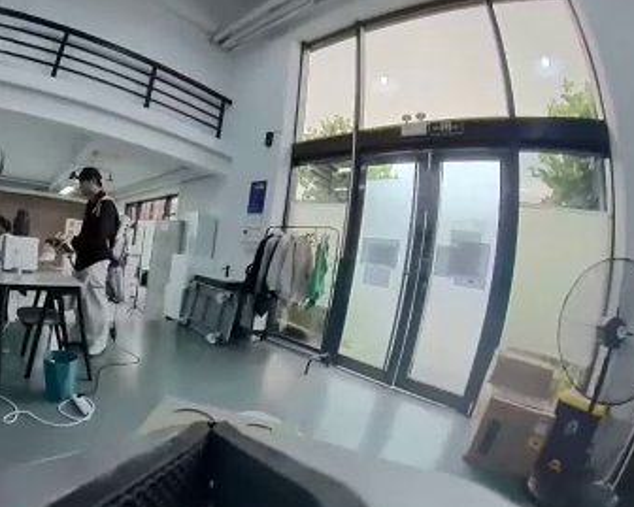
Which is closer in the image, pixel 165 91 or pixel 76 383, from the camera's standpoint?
pixel 76 383

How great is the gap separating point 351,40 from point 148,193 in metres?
5.14

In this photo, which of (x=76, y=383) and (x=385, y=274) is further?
(x=385, y=274)

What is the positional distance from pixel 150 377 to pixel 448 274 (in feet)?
9.58

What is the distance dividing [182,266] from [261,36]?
161.38 inches

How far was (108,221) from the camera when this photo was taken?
79.71 inches

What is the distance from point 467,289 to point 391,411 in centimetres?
133.0

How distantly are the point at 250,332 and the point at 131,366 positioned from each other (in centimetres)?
180.9

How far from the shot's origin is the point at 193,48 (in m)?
3.87

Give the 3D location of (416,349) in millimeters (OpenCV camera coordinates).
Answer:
(1050, 950, 2954)

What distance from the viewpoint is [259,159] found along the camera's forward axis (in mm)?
4004

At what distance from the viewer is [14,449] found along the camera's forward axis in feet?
2.06

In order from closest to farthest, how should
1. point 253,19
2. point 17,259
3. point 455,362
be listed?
point 17,259, point 455,362, point 253,19

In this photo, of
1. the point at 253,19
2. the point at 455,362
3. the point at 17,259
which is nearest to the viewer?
the point at 17,259

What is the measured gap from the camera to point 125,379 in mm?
1722

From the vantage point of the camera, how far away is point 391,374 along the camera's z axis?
300.8 centimetres

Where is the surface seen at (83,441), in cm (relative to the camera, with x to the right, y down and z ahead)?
(-112.8, 99.8, 93.7)

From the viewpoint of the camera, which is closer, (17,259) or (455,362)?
(17,259)

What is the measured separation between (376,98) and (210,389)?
366.6 centimetres

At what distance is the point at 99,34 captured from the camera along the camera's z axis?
8.451 feet

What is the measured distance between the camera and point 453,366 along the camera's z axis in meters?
2.74

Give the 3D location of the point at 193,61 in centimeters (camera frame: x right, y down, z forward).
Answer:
(-172.9, -317.8, 388.6)

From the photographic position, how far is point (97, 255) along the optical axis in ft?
6.45
